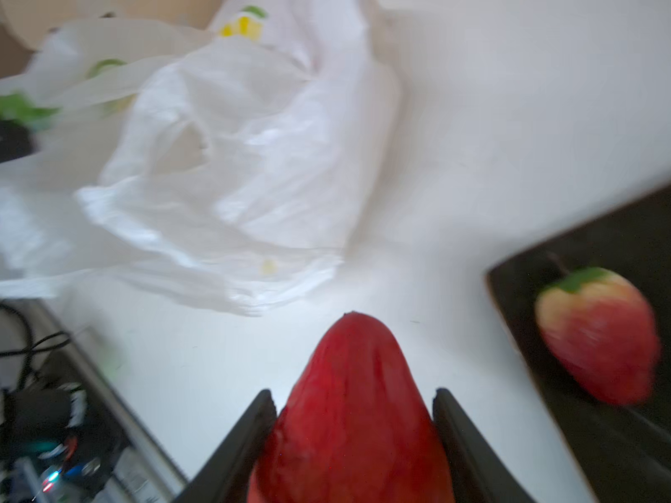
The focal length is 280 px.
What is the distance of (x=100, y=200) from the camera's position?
0.605 ft

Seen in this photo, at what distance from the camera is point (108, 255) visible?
21.3cm

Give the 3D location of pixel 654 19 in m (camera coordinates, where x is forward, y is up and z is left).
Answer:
(0.240, 0.205, -0.300)

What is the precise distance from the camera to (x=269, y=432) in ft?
0.283

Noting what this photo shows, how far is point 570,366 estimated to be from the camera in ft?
0.554

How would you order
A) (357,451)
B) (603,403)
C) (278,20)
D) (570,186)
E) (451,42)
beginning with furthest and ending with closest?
(451,42), (278,20), (570,186), (603,403), (357,451)

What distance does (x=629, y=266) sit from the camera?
0.183m

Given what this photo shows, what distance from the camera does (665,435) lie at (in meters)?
0.156

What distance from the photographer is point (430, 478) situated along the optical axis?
0.241 feet

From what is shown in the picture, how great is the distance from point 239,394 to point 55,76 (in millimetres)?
286

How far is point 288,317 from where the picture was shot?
297mm

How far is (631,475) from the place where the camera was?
15.6cm

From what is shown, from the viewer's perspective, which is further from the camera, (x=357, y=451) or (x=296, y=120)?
(x=296, y=120)

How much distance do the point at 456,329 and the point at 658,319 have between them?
126mm

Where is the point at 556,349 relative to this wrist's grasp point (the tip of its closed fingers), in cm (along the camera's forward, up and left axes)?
(7.6, -1.0, -13.5)

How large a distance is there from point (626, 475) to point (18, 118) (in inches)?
16.95

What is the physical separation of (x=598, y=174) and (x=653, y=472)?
19.6 cm

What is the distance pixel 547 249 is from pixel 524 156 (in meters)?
0.094

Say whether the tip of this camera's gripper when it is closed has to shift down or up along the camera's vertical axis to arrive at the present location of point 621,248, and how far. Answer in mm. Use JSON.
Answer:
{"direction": "up", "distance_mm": 50}

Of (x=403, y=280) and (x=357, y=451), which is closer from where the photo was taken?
(x=357, y=451)

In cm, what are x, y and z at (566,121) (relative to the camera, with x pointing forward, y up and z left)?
(24.4, 11.3, -21.4)

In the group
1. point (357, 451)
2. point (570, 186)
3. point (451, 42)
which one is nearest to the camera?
point (357, 451)

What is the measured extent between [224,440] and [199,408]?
0.920ft

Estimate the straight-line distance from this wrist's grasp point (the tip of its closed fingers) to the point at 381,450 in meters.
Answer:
0.026

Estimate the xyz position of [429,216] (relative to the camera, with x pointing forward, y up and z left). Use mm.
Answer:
(268, 32, -93)

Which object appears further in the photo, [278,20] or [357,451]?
[278,20]

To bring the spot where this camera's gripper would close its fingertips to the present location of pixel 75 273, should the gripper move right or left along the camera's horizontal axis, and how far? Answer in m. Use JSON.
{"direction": "left", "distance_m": 0.179}
